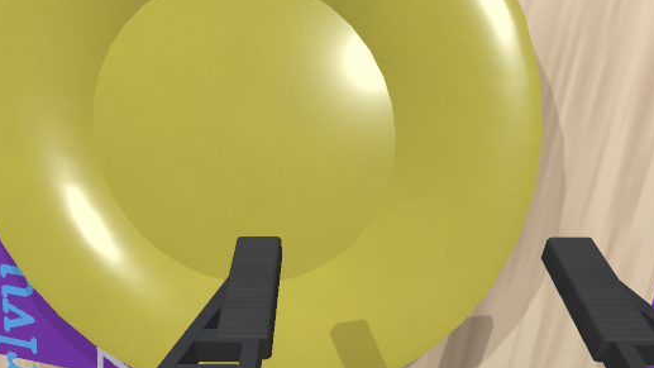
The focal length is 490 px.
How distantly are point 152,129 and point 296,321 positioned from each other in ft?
0.237

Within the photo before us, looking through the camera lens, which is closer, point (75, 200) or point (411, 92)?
point (411, 92)

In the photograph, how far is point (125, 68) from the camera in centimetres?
14.2

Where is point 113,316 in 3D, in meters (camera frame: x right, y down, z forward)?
(-0.068, 0.042, 0.156)

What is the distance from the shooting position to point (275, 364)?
15.2cm

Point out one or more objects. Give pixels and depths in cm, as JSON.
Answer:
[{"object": "plate", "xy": [254, 135], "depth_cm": 14.3}]

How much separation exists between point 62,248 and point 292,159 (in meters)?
0.078

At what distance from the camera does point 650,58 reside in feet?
0.417

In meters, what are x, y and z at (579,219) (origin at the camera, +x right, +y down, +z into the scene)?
(0.071, 0.010, 0.140)

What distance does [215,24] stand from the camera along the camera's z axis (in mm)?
136

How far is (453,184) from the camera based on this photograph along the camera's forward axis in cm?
13.1

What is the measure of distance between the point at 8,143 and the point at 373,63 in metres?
0.110

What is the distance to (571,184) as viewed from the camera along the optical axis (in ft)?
0.453

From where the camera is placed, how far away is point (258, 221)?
15.0cm

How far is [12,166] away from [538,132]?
14.8cm

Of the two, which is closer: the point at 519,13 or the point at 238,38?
the point at 519,13

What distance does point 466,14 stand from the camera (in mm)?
118
